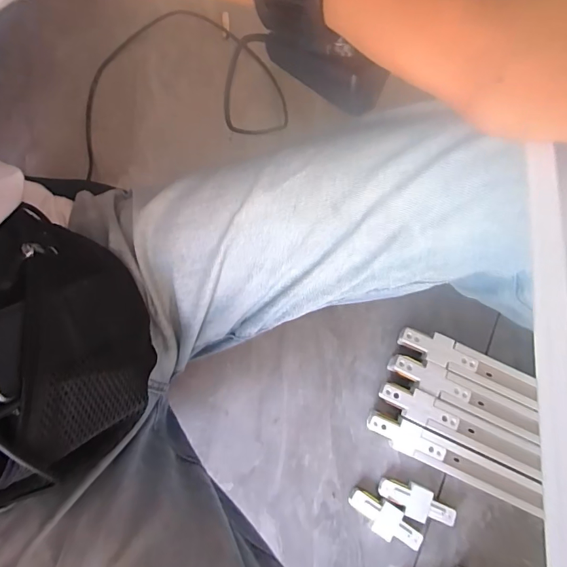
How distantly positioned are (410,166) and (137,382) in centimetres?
23.4

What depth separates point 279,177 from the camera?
0.902 ft

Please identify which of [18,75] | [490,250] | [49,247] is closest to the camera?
[490,250]

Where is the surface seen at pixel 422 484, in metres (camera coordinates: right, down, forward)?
(0.166, 0.239, 0.535)

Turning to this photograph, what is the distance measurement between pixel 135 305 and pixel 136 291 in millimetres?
12

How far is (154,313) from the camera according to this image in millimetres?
344

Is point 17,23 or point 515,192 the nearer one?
point 515,192

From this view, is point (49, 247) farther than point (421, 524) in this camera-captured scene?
No

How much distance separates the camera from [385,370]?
0.547 m

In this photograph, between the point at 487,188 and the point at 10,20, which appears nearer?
the point at 487,188

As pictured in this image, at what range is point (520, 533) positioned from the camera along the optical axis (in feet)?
1.787

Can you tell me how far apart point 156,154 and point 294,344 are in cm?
31.2

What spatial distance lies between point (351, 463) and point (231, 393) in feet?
0.554

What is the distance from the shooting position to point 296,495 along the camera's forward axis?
51.6cm

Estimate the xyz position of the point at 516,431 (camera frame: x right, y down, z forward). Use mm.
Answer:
(263, 165, 505)

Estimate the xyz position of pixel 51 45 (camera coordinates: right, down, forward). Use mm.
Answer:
(-334, -344, 555)

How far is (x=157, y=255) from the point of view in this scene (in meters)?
0.328

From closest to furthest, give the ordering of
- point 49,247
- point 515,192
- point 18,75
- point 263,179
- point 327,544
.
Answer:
point 515,192 → point 263,179 → point 49,247 → point 327,544 → point 18,75

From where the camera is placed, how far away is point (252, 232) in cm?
28.7

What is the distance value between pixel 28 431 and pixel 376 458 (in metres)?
0.408

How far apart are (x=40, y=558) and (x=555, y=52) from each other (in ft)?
1.245

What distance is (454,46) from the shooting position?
150 mm

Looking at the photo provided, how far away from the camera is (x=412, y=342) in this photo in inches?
19.99
